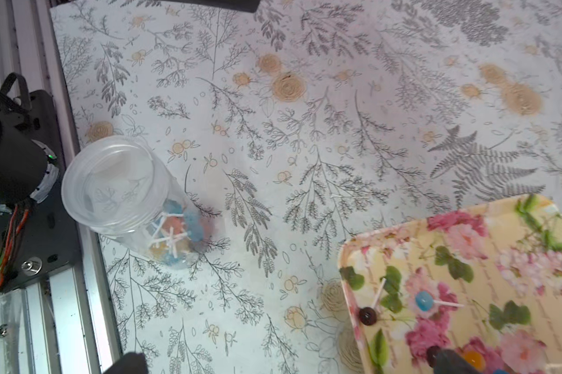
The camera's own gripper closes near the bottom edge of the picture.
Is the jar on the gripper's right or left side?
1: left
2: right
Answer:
1
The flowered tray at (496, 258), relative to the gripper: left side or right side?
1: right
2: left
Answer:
1
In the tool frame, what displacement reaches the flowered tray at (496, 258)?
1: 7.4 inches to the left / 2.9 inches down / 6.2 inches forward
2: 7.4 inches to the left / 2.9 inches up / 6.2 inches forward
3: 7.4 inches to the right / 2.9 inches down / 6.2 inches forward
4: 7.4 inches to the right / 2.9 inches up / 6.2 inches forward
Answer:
3
